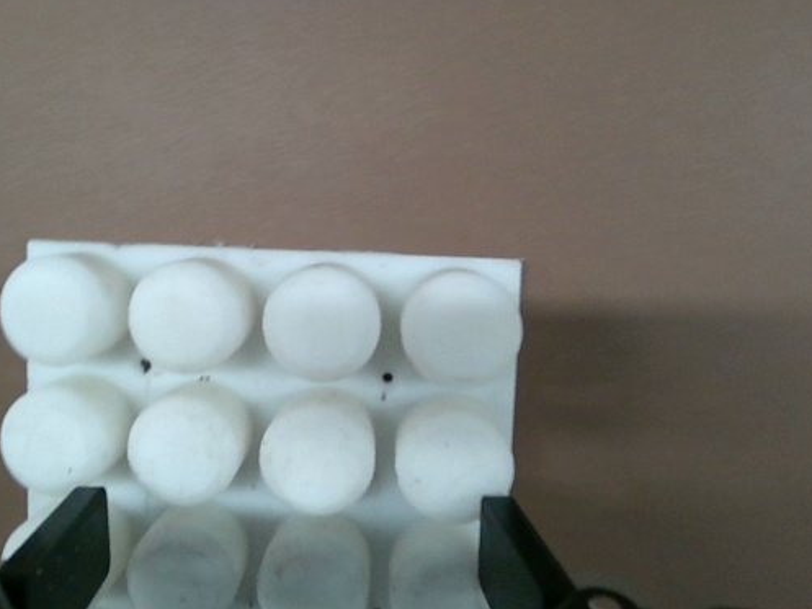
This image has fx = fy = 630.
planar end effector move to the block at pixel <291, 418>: Left: 0.000 m, then up: 0.029 m
